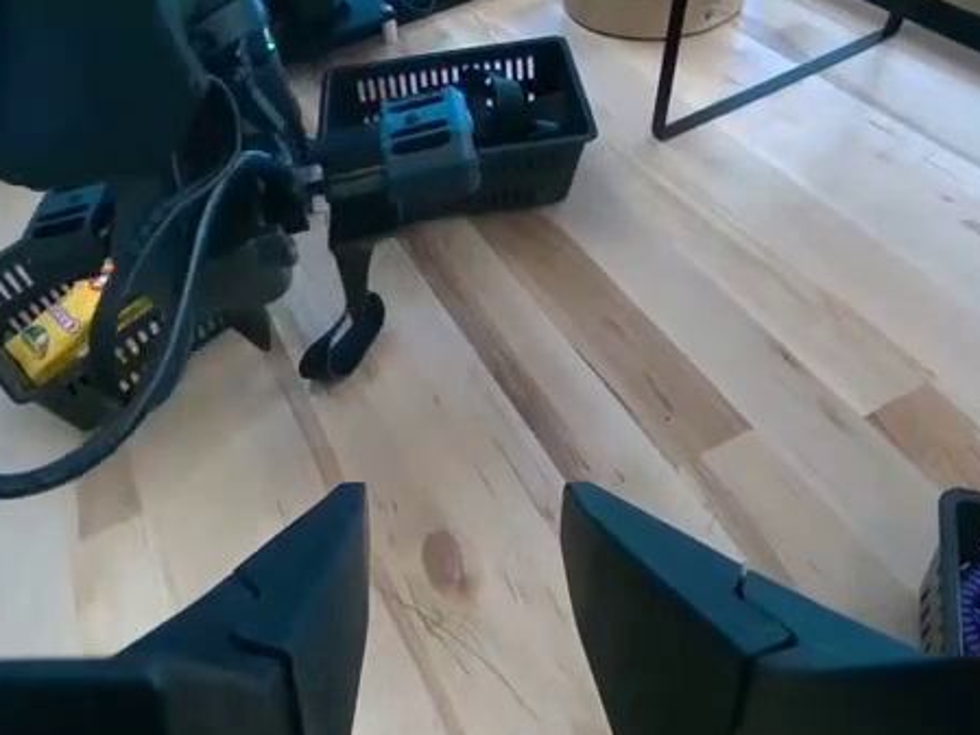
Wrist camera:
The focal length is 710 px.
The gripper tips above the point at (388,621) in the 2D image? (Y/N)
Y.
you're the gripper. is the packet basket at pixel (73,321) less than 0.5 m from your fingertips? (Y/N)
Y.
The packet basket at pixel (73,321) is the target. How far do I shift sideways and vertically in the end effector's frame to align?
Left: 0.184 m and down: 0.040 m.
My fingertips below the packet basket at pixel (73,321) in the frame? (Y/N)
Y.
